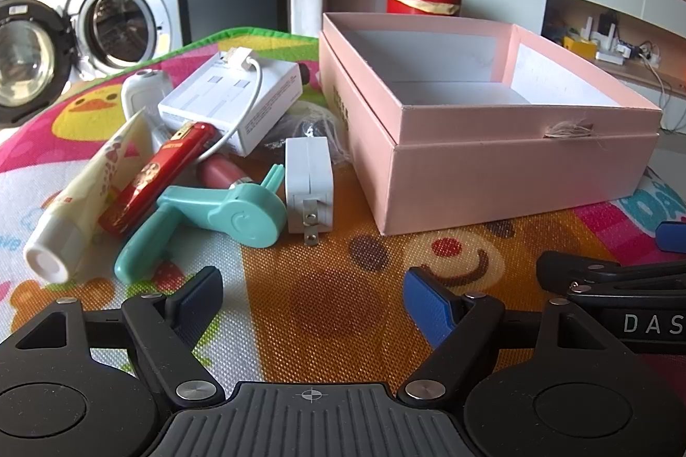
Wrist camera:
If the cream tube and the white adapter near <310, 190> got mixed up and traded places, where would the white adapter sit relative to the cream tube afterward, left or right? left
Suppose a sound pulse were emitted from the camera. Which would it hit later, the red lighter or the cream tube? the red lighter
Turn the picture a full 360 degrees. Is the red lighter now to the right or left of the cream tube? right
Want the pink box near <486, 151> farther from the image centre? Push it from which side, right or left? left
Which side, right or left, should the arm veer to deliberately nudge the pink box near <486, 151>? right
